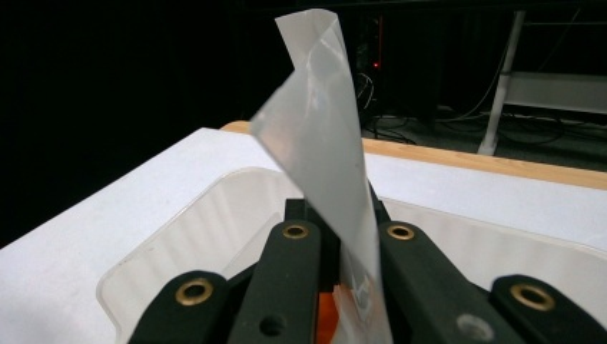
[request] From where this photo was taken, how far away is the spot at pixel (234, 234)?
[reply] 24.2 centimeters
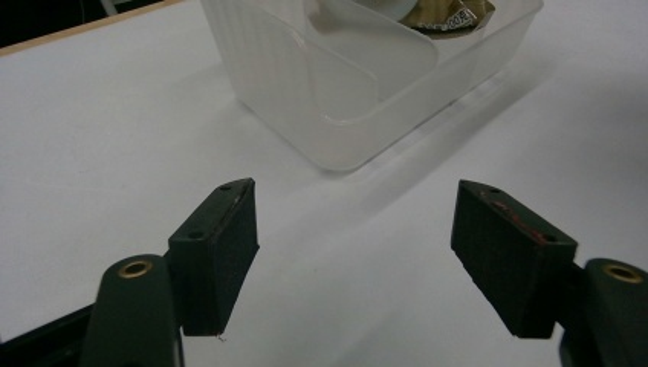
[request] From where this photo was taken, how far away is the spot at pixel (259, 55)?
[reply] 18.6 centimeters
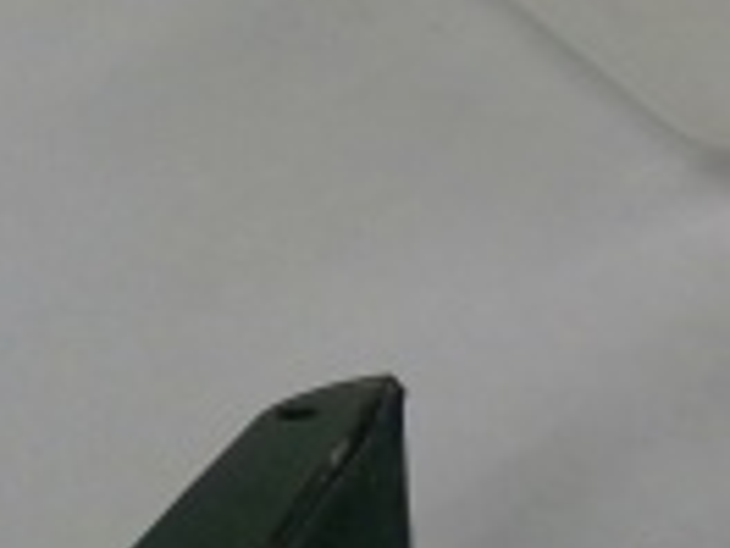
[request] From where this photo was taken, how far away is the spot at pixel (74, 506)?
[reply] 17.6 centimeters
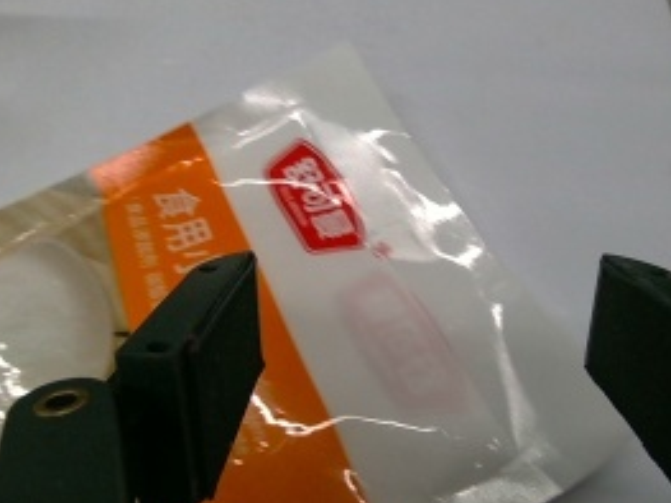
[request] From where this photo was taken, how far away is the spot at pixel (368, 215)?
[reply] 17.1 centimeters
